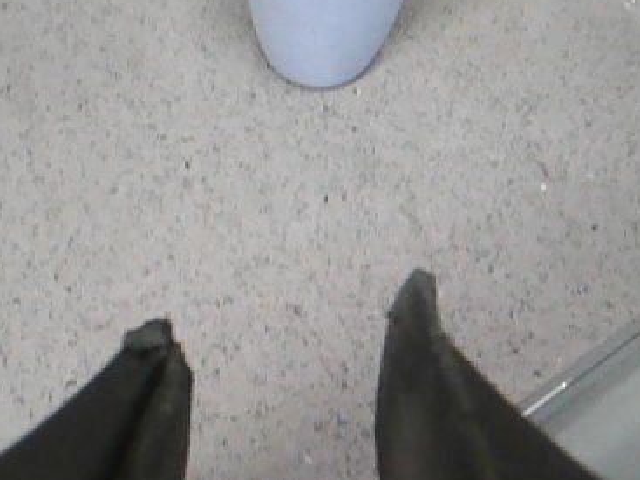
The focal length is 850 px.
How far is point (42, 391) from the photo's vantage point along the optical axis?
31.9 centimetres

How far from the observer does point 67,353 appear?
32.6 cm

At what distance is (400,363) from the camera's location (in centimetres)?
12.1

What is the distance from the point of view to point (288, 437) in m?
0.318

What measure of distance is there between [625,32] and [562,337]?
0.557 feet

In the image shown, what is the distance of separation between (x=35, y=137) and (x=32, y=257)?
2.31 inches

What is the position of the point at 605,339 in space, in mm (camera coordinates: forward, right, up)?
(347, 113, -39)

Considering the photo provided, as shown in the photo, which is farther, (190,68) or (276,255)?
(190,68)

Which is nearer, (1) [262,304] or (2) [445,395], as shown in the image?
(2) [445,395]

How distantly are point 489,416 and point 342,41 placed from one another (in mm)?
277

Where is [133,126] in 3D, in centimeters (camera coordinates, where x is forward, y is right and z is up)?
(37.6, -8.3, 5.0)

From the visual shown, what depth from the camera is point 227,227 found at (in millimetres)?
356

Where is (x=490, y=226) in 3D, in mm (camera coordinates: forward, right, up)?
(365, 73, 6)

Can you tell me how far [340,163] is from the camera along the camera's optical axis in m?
0.374

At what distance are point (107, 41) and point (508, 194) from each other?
0.650 feet

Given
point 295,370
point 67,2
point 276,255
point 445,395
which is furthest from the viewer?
point 67,2

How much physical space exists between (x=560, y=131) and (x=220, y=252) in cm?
16.5

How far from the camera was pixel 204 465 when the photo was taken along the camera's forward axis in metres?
0.311

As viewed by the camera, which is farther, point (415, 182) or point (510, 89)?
point (510, 89)

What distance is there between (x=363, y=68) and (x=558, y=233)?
0.113 metres

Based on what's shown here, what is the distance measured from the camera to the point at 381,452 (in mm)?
126

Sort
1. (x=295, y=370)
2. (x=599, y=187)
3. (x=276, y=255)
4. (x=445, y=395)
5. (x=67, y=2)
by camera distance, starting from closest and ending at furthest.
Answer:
(x=445, y=395), (x=295, y=370), (x=276, y=255), (x=599, y=187), (x=67, y=2)

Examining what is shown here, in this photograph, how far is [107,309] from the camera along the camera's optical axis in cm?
33.5
